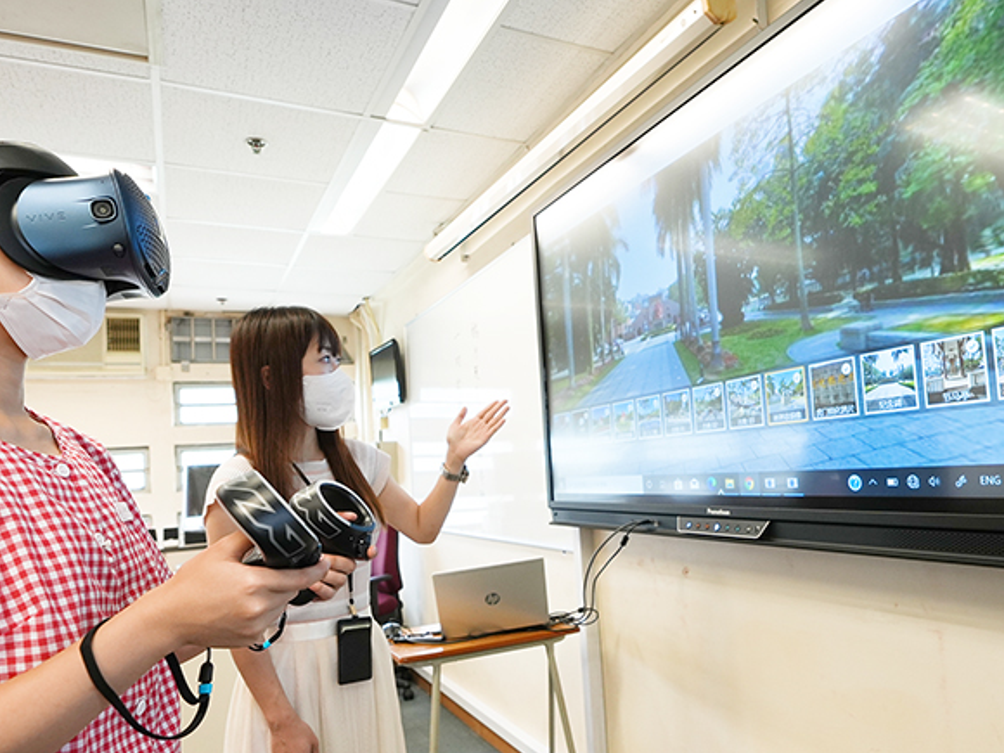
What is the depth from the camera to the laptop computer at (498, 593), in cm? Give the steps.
Edges: (436, 606), (546, 589)
Physical span across the line of sight ≈ 34.4 cm
Span in the image = √((546 - 436)² + (606 - 589)²) = 111 px
Focal length ≈ 720 px
Depth = focal length × physical span / span in the image = 720 × 34.4 / 111 = 223.1 cm
